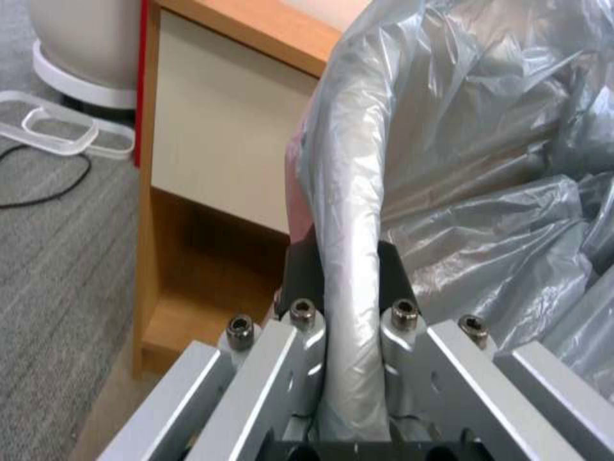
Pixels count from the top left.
**Question:** Is the spot at 64,226 at a shallower depth than the spot at 43,401? Write 1 for yes and 0 for no.
**Answer:** 0

**Question:** i need the depth for the spot at 1,221
**Answer:** It's 59.4 cm away.

**Question:** How far does the spot at 93,143 lie from the point of view of this shot?
**Answer:** Approximately 84.7 cm.

**Question:** What is the distance between the camera and the spot at 62,317?
**Answer:** Roughly 51.7 cm from the viewpoint.

**Question:** From the camera's point of view, is the spot at 160,307 more than 30 cm away? Write 1 for yes and 0 for no.
**Answer:** 1

**Question:** What depth would a depth sensor at the camera report for the spot at 18,360?
**Answer:** The depth is 45.4 cm.

